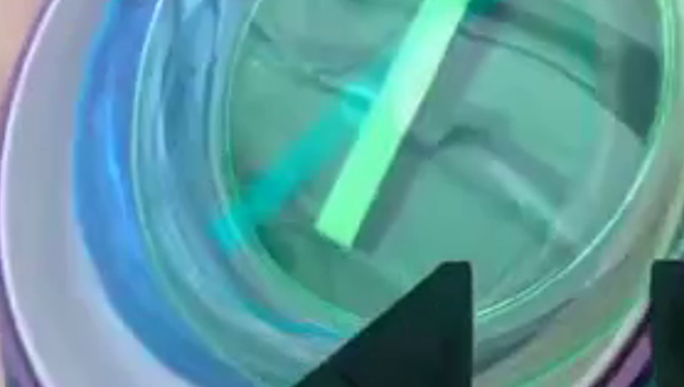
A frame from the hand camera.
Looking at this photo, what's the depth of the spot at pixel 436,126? 20.7 centimetres
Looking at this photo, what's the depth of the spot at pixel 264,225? 22.4 centimetres
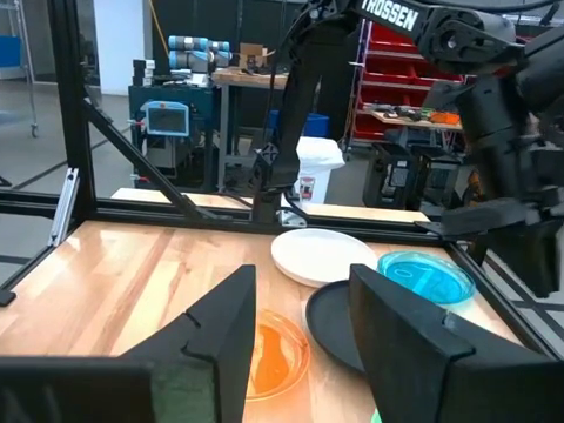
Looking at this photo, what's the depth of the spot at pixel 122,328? 47.5 centimetres
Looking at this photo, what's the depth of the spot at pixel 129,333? 46.8 centimetres
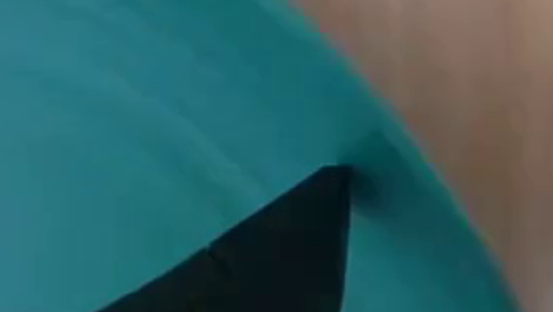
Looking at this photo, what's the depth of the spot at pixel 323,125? 11.9 centimetres
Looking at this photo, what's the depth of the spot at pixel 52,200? 14.2 centimetres
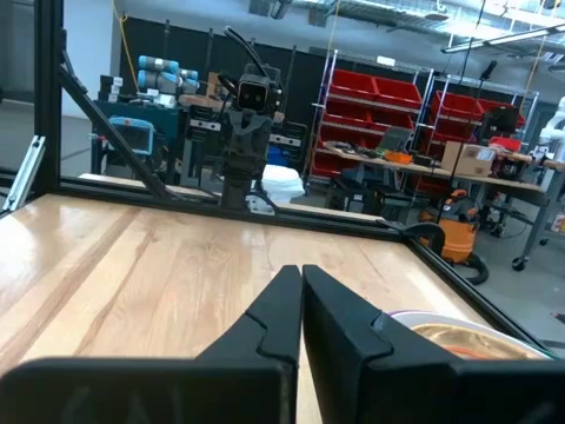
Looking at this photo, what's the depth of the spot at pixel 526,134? 496.9 centimetres
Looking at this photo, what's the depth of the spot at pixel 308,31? 457.7 centimetres
